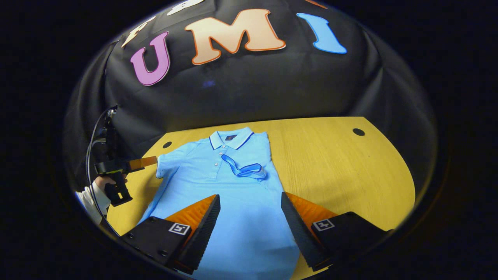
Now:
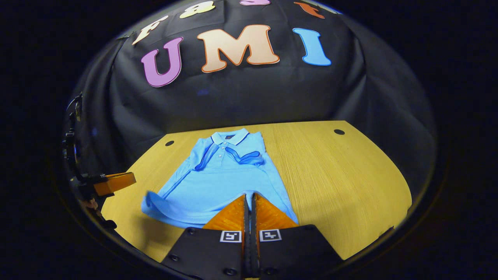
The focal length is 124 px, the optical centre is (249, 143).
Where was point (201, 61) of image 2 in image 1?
[191, 53]
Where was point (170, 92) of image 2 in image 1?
[163, 90]
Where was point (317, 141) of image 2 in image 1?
[333, 146]
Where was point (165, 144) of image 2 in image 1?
[163, 146]
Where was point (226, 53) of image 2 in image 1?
[219, 41]
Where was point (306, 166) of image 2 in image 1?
[317, 182]
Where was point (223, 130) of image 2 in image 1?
[225, 128]
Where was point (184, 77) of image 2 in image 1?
[175, 73]
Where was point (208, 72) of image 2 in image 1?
[200, 63]
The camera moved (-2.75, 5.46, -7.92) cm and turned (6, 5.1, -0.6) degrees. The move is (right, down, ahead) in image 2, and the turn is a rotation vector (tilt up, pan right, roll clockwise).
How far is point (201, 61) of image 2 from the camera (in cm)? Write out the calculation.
Same point in image 1: (191, 53)
Lens distortion: too large to triangulate
Estimated depth ≈ 41.4 cm
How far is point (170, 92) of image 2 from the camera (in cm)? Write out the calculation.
Same point in image 1: (163, 90)
Lens distortion: too large to triangulate
Estimated depth ≈ 49.5 cm
